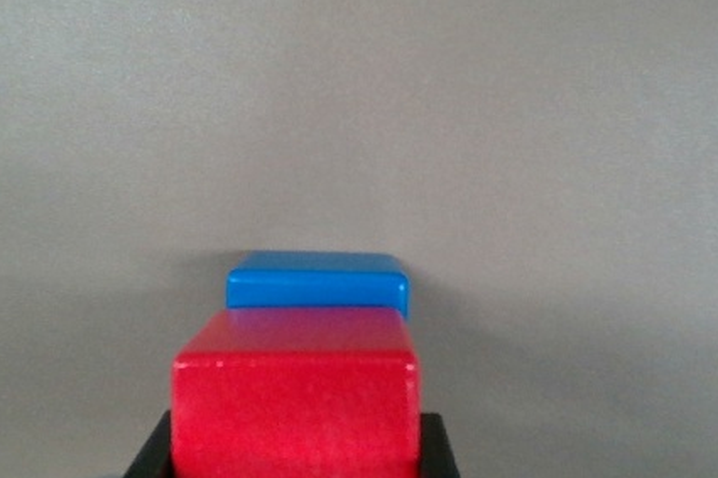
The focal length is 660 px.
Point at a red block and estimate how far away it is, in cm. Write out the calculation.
Position in the image: (296, 411)
Opposite edges: (173, 447), (418, 447)
Span in the image = 418 - 173 = 245 px
True span: about 5.0 cm
Depth = focal length * true span / span in the image = 660 * 5.0 / 245 = 13.5 cm
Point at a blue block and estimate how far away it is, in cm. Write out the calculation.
Position in the image: (269, 277)
Opposite edges: (229, 277), (407, 286)
Span in the image = sqrt((407 - 229)^2 + (286 - 277)^2) = 178 px
True span: about 4.9 cm
Depth = focal length * true span / span in the image = 660 * 4.9 / 178 = 18.2 cm
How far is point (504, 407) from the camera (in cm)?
22.6
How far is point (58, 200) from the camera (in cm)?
21.9
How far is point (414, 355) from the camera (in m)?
0.14
